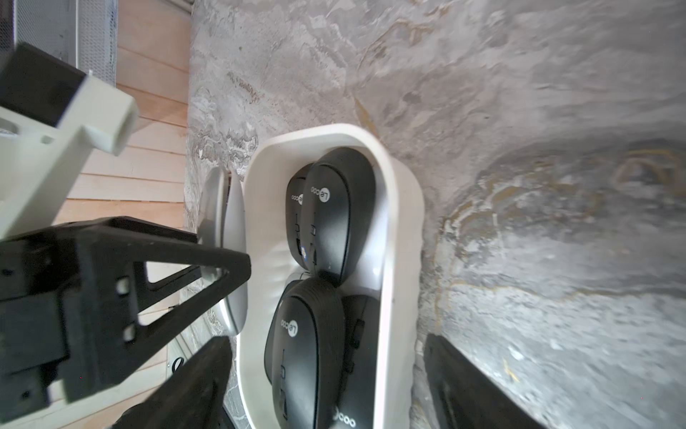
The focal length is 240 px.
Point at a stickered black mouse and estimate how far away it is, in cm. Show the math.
Position in the image: (296, 183)
Edges: (294, 259), (299, 169)
Size in pixels = sqrt((299 - 294)**2 + (259 - 169)**2) = 90 px
Real size ~ 8.4 cm
Depth = focal length * real size / size in pixels = 240 * 8.4 / 90 = 22.4 cm
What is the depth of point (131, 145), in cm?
54.5
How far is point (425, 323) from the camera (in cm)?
17.5
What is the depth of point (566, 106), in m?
0.125
